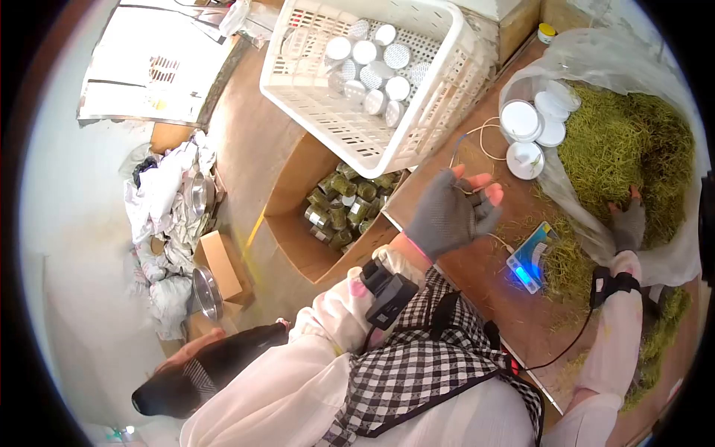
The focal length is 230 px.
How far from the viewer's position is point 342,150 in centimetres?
43.6

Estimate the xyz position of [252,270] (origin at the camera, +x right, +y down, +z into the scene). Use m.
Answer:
(-1.168, 0.410, 2.048)

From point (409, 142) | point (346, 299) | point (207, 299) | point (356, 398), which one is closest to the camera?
point (356, 398)

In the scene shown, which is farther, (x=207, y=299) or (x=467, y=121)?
(x=207, y=299)

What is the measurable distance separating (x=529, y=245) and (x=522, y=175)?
0.144 metres

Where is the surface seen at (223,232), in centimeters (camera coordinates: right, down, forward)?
(-178.0, 3.9, 239.8)

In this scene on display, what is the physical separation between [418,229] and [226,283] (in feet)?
6.947

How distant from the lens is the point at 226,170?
218.3cm

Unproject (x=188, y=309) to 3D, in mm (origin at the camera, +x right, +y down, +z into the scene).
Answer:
(-4010, 1786, 3664)

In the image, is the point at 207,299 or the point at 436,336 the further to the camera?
the point at 207,299

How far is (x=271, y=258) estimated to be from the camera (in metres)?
1.902

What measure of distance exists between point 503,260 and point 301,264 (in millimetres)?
849

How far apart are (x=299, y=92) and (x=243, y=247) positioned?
1.927m

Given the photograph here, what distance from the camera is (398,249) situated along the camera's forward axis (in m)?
0.296

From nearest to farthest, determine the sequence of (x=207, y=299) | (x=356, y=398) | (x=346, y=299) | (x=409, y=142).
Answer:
(x=356, y=398)
(x=346, y=299)
(x=409, y=142)
(x=207, y=299)

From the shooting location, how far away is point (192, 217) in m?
2.207

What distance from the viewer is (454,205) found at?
0.993 ft

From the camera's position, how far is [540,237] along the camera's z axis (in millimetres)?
377

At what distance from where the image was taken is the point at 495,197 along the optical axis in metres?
0.284

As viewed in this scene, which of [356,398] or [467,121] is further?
[467,121]

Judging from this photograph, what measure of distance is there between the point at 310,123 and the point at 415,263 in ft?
1.288

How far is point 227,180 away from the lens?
7.257 feet

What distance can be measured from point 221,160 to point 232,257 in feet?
3.871
